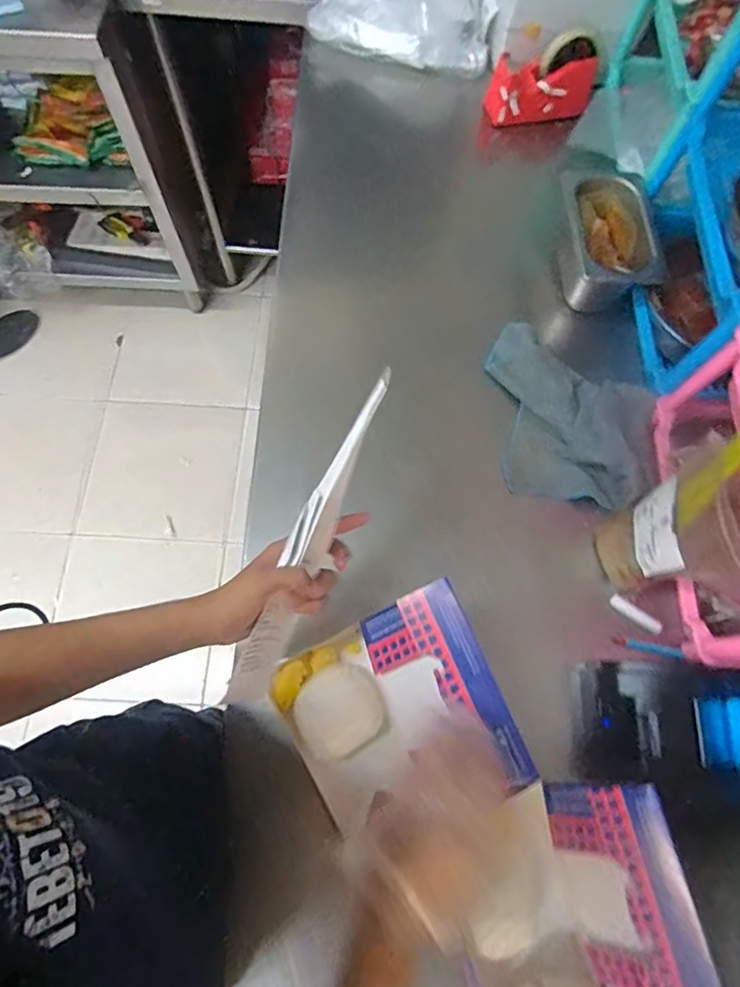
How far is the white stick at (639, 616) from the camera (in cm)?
59.6
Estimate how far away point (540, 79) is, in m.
0.800
